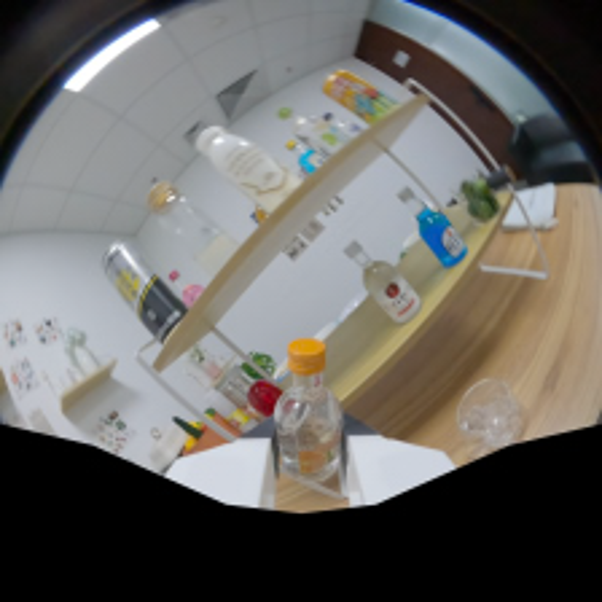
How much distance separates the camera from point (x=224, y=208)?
The camera is 196.1 centimetres from point (x=224, y=208).
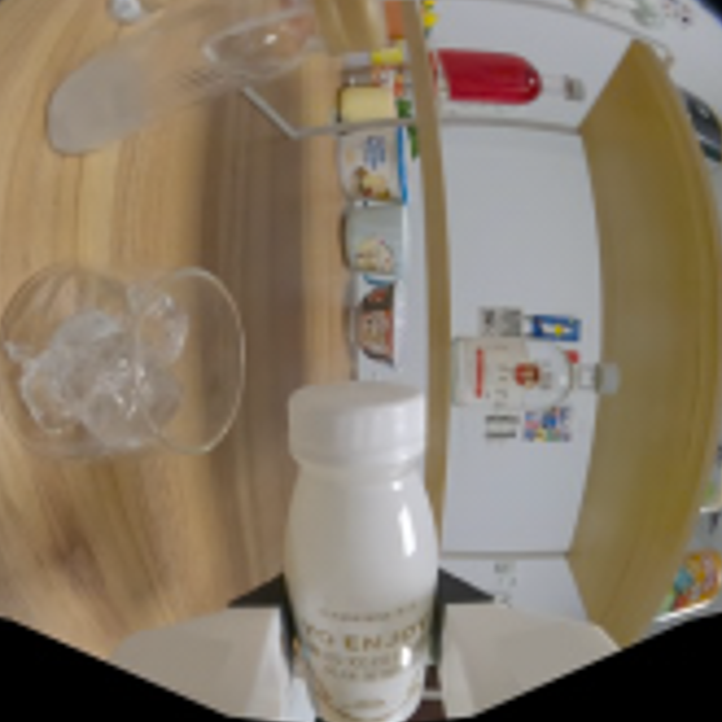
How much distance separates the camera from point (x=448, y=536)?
The camera is 209.2 centimetres from point (x=448, y=536).
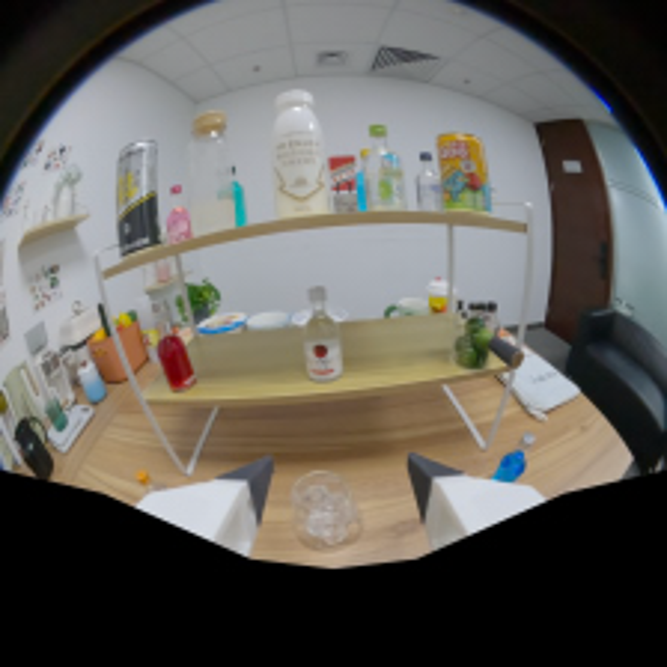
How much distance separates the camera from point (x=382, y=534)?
The camera is 23.9 centimetres from point (x=382, y=534).
